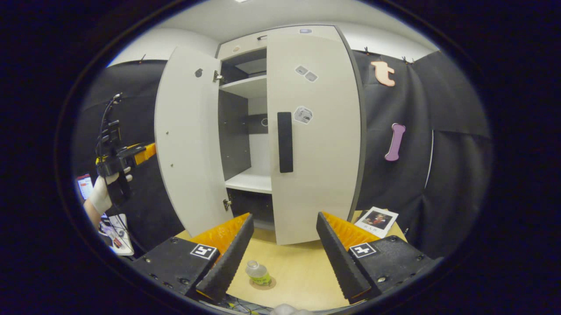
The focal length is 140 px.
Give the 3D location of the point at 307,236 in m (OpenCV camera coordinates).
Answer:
(0.093, 0.304, 0.429)

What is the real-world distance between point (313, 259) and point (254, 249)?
0.268 metres

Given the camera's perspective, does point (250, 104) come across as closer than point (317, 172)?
No

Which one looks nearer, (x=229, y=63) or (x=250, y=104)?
(x=229, y=63)

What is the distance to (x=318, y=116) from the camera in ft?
1.079

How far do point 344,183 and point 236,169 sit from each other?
0.463m

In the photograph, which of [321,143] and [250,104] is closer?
[321,143]

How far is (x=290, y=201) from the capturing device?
390 millimetres

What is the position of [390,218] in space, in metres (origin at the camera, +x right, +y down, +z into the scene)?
(0.554, 0.333, 0.490)

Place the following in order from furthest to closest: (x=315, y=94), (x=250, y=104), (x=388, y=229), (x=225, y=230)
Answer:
(x=250, y=104) > (x=388, y=229) > (x=315, y=94) > (x=225, y=230)

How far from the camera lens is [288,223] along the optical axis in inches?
16.22

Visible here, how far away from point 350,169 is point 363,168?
43 mm

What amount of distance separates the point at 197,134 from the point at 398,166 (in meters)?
1.181

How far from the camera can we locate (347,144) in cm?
34.9

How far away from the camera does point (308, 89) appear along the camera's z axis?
0.310m

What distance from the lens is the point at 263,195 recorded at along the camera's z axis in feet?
2.593

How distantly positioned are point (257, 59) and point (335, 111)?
0.491 meters

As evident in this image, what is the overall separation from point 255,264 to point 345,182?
35.8cm

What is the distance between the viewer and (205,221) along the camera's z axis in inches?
16.48

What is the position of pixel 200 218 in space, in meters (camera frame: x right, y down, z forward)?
(-0.283, 0.232, 0.394)

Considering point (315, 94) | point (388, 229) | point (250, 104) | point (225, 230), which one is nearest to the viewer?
point (225, 230)

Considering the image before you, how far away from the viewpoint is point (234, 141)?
0.597 metres

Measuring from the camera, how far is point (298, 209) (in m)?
0.397
